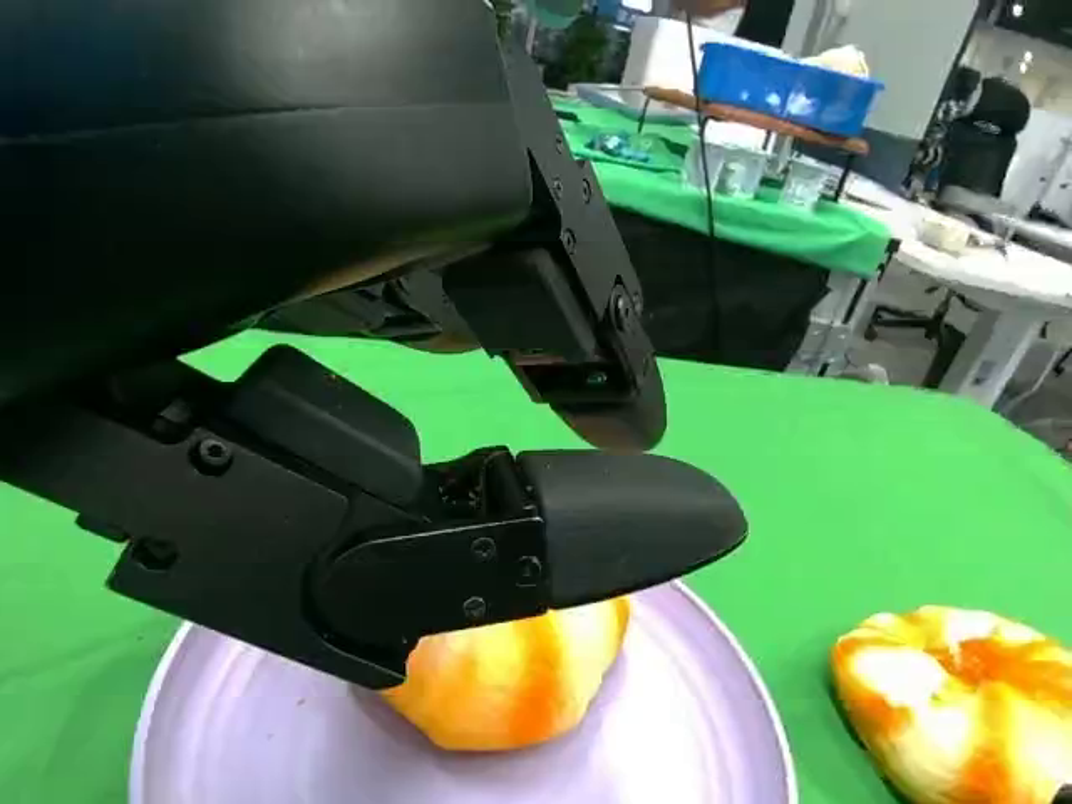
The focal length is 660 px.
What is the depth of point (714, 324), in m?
0.902
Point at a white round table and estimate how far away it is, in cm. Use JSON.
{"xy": [989, 277], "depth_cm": 93.8}
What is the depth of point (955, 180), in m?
2.967
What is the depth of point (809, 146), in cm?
91.3
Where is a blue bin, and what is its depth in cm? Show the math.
Pixel: (788, 86)
Edges: (699, 64), (869, 110)
Apparent size = √((869 − 699)² + (110 − 64)²) = 176 px
Actual size ≈ 23.4 cm
Distance = focal length × actual size / apparent size = 660 × 23.4 / 176 = 87.7 cm
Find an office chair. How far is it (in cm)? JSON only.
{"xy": [907, 315], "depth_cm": 304.1}
